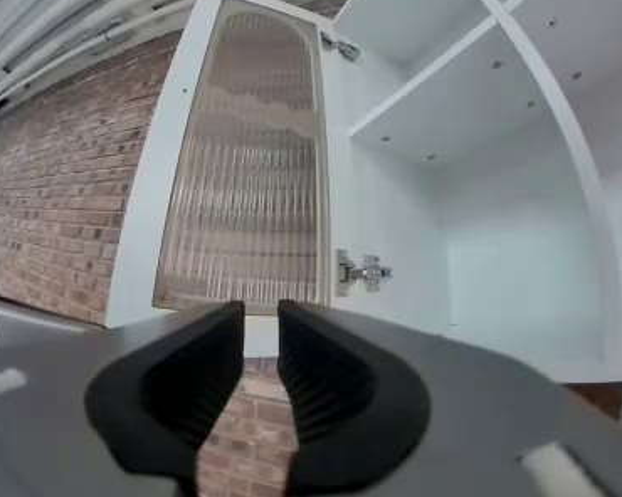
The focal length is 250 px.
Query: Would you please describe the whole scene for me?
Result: A white cabinet stands open, showing empty shelves and a door with a ribbed, see-through panel that is arched at the top. Behind it is a brick wall with pale pipes running along the top. The dark fingers of a gripper are in the foreground.
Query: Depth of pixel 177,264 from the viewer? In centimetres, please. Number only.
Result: 25.3
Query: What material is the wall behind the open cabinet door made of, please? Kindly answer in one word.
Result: Brick
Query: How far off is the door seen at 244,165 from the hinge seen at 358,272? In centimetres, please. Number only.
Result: 21.2
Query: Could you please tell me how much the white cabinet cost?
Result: I can't tell what the cabinet cost from this photo.
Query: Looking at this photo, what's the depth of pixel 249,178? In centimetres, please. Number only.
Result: 30.3
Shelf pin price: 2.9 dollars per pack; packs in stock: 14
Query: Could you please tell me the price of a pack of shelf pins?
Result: A pack of shelf pins costs 2.9 dollars.
